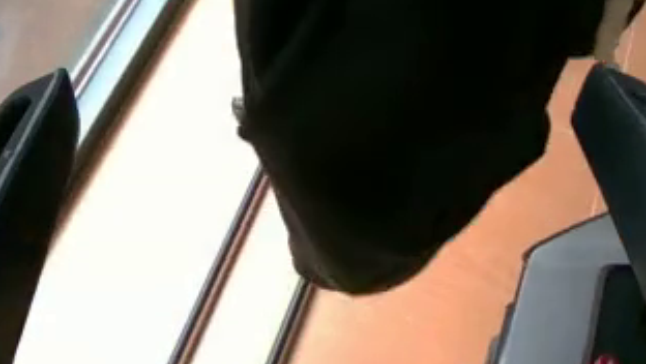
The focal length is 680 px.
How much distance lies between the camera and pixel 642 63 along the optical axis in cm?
135.8

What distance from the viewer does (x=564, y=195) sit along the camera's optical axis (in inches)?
53.52

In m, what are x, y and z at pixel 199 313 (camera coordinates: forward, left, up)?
(1.323, 0.243, -0.251)

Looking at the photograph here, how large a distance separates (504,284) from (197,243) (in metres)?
0.596

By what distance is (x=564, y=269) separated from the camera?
0.974m

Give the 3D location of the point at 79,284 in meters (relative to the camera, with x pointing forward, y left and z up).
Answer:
(1.354, 0.495, -0.204)

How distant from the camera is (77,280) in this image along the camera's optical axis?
1.360 meters

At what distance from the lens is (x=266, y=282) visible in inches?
52.36

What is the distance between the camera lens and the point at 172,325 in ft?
4.266

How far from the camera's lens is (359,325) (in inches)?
50.36

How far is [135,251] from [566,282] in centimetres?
82.6

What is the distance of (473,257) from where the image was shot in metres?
1.319

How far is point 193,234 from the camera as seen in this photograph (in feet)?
4.470

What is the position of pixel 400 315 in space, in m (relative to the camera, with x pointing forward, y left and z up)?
(1.280, -0.138, -0.241)
